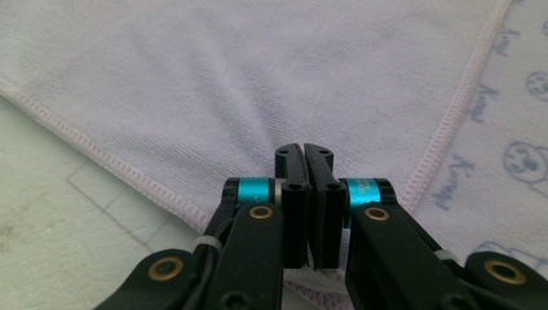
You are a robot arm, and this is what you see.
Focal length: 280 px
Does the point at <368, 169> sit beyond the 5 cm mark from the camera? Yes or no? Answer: yes
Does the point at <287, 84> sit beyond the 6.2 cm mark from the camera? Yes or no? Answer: yes
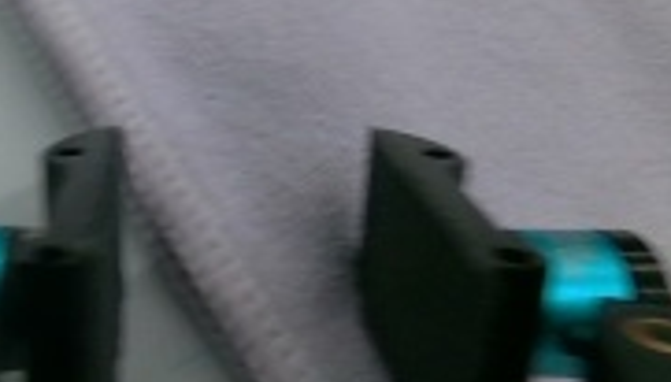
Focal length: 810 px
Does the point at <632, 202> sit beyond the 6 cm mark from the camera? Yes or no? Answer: yes
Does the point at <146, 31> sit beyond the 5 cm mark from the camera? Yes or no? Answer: yes
